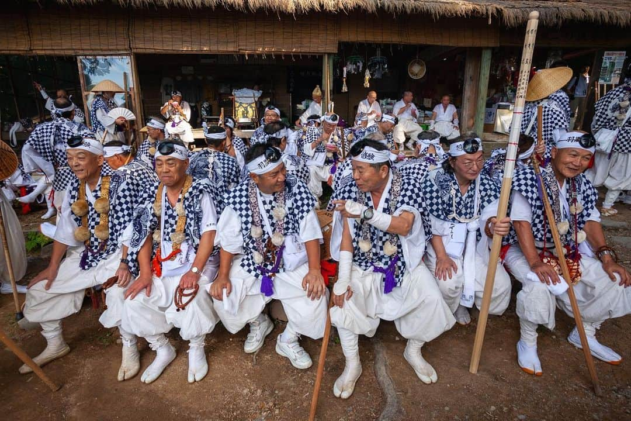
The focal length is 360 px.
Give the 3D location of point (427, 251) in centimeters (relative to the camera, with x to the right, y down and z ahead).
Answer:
(98, 36, 316)

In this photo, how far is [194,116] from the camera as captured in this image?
1159 centimetres

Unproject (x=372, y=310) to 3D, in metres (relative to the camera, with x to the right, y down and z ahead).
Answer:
(0.45, 0.79, 2.83)

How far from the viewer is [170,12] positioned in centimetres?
687

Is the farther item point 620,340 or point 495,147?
point 495,147

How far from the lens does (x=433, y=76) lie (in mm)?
12750

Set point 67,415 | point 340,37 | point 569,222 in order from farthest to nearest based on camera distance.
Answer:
point 340,37
point 569,222
point 67,415

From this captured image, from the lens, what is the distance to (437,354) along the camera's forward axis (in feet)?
10.0

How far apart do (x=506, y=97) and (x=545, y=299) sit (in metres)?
9.67

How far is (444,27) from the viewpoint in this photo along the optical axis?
7.74 meters

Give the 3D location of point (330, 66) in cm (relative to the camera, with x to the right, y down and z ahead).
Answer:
(33, -308, 770)

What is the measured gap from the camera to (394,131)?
8758 millimetres

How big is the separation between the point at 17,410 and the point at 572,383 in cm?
407

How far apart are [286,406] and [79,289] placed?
1992 millimetres

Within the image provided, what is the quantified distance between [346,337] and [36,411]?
7.53ft

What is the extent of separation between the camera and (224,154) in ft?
15.4

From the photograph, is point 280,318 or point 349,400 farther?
point 280,318

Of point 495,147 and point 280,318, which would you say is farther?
point 495,147

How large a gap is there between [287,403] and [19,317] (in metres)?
2.90

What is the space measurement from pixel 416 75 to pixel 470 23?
8.31ft

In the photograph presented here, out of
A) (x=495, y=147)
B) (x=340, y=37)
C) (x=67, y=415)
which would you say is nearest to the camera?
(x=67, y=415)

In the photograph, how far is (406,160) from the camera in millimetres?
5531

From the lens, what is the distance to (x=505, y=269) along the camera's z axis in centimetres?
320
